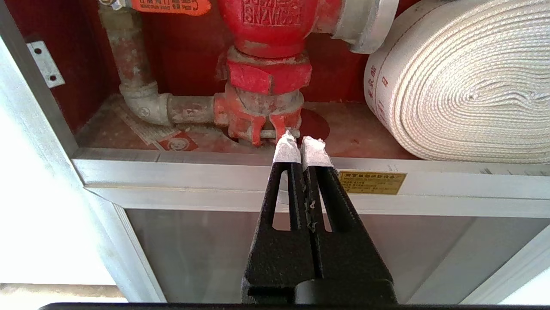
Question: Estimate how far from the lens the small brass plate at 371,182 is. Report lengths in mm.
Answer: 304

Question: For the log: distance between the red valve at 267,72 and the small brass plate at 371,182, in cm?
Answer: 16.2

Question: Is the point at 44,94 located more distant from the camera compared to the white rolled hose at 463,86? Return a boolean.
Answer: false

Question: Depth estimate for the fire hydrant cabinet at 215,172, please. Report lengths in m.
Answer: 0.293

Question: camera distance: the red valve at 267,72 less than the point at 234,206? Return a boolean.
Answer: true

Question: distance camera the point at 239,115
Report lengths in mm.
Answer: 311

